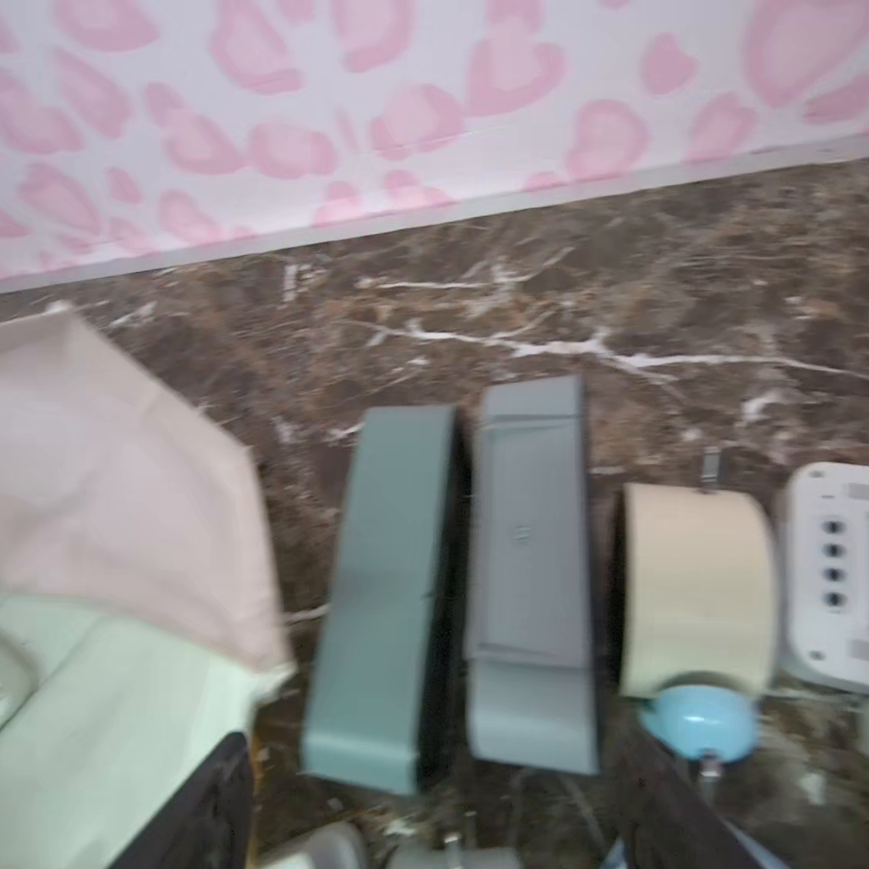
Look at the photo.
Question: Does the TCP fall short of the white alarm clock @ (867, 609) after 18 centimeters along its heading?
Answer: no

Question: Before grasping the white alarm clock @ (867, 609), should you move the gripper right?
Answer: yes

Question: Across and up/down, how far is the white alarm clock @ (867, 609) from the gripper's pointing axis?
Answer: 18.2 centimeters right, 5.9 centimeters down

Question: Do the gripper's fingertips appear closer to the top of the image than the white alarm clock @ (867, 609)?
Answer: no

